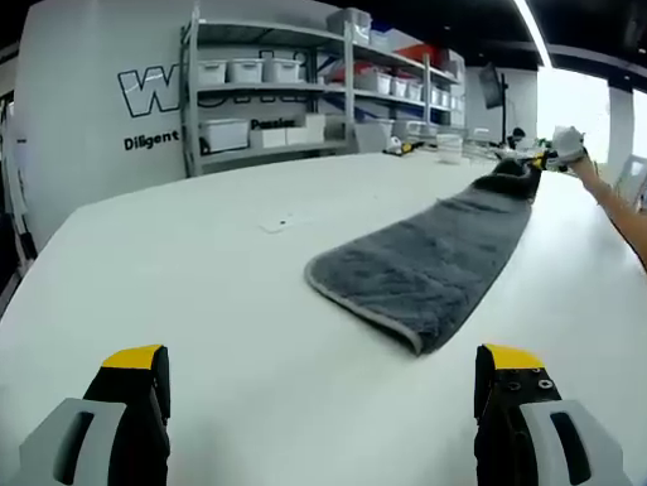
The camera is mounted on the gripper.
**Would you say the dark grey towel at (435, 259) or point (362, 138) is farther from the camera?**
point (362, 138)

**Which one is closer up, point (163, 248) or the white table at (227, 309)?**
white table at (227, 309)

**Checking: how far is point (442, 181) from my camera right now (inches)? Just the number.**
28.3

